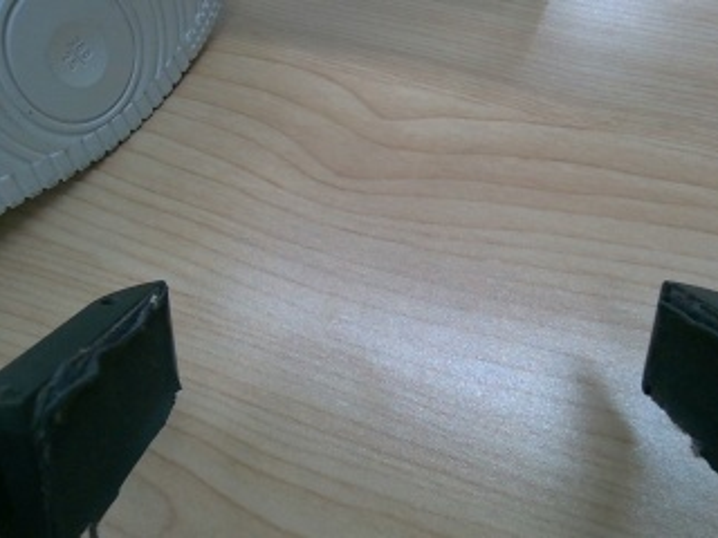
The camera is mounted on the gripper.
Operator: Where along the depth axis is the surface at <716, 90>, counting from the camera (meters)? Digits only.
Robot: 0.143
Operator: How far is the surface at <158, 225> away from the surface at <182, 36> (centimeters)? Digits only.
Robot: 6.5
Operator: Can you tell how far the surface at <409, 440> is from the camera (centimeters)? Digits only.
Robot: 10.5
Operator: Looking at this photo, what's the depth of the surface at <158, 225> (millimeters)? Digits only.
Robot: 137
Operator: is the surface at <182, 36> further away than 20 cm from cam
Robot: no
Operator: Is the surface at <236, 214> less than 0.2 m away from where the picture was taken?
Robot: yes
